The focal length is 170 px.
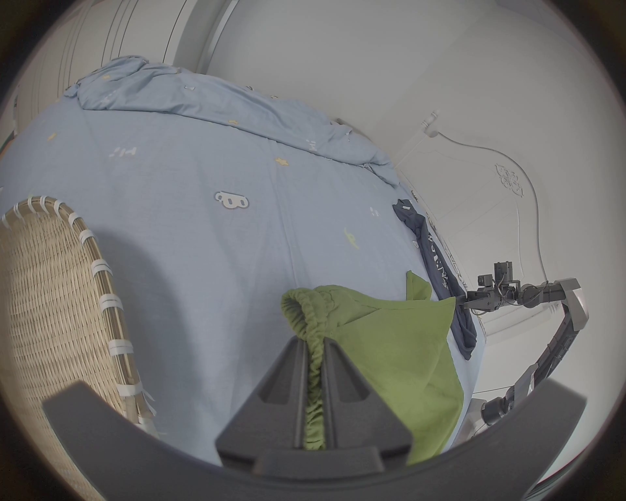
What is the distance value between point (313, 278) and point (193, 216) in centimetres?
18.3

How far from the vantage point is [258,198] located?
0.867 feet

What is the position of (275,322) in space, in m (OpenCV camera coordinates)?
(-0.043, 0.081, 0.179)

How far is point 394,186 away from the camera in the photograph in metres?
0.820

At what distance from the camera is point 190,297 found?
0.468 ft

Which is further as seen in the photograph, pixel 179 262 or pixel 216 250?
pixel 216 250

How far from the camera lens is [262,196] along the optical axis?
0.273 meters

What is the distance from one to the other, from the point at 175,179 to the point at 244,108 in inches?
13.06

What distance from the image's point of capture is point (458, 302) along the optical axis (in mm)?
500

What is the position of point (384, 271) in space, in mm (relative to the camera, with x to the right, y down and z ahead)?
(153, 46, 350)

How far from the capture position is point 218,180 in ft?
0.781

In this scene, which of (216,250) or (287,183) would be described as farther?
(287,183)

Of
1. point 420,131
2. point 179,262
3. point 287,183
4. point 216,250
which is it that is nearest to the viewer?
point 179,262

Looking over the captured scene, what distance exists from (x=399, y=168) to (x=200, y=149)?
1322 millimetres

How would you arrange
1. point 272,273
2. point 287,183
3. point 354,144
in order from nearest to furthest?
point 272,273, point 287,183, point 354,144

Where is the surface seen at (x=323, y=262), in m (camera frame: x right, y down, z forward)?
(0.016, 0.019, 0.267)

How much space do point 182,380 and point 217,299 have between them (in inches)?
3.44

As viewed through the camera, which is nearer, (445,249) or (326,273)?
(326,273)

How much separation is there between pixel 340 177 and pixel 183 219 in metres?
0.438

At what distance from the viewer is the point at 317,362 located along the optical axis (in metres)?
0.071

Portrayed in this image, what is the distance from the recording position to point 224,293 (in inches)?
6.50

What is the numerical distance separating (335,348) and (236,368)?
12.1cm

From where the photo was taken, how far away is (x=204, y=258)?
171 mm
